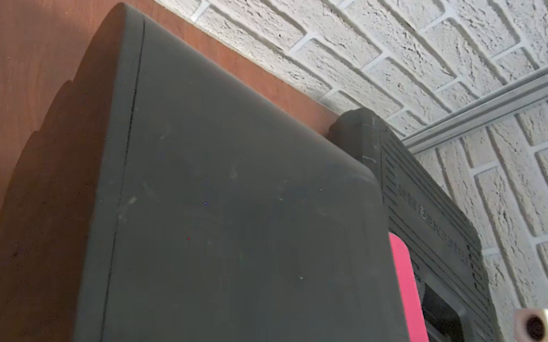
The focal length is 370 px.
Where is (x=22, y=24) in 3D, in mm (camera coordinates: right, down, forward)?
(-229, -128, 303)

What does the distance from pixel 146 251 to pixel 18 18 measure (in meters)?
0.32

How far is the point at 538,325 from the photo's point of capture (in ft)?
1.28

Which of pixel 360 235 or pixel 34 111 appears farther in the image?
pixel 34 111

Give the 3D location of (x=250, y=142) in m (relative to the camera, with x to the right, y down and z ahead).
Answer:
(-0.012, -0.011, 0.171)

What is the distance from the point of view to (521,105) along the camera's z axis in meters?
0.82

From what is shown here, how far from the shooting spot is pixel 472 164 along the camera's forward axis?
863mm

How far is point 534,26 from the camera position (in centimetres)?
71.0

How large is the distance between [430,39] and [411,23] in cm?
5.5

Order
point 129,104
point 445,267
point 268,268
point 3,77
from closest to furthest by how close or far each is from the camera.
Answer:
point 129,104 → point 268,268 → point 3,77 → point 445,267

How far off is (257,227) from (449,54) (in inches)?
26.15

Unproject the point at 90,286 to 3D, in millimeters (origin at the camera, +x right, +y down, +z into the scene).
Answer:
(-48, 29, 88)

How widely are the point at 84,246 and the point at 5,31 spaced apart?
0.30 m

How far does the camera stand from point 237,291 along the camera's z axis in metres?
0.13

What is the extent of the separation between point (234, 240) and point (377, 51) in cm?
60.1

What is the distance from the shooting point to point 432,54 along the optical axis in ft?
2.34

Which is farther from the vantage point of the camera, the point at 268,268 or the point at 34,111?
the point at 34,111

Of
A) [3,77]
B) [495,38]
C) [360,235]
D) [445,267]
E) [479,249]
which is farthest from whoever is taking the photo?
[479,249]

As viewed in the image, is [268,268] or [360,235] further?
[360,235]

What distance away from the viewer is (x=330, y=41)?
25.12 inches

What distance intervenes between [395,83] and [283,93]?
0.24 metres

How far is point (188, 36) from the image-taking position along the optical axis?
48.9cm

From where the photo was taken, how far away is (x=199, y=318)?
0.11m
